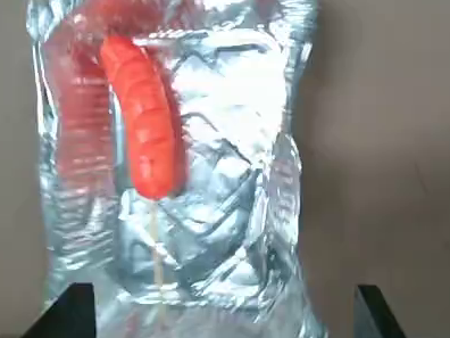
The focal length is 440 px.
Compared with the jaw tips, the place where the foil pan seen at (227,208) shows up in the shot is higher.
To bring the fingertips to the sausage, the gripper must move 5.5 centimeters to the left, 5.3 centimeters up and 11.4 centimeters forward.
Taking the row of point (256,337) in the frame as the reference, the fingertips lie above it.
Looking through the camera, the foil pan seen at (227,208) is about 26.6 centimeters away.
